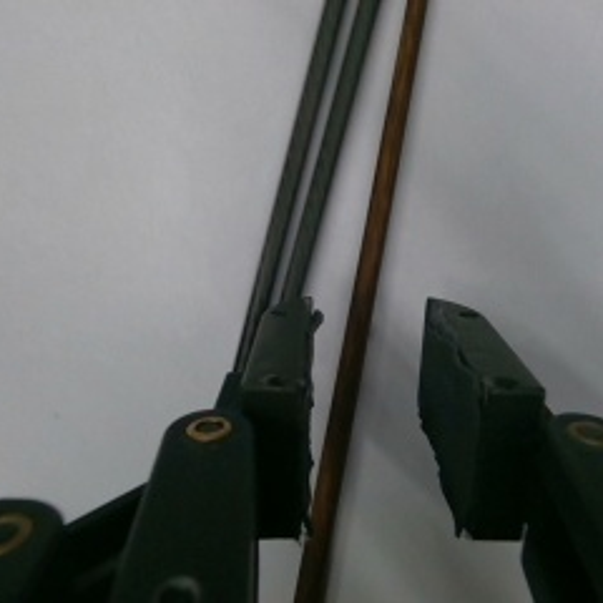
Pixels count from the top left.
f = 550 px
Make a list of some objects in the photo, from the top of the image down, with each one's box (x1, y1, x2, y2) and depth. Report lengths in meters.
- brown metal rod: [294, 0, 427, 603], 0.120 m
- dark gray rod: [281, 0, 379, 302], 0.129 m
- dark gray rod: [234, 0, 347, 372], 0.127 m

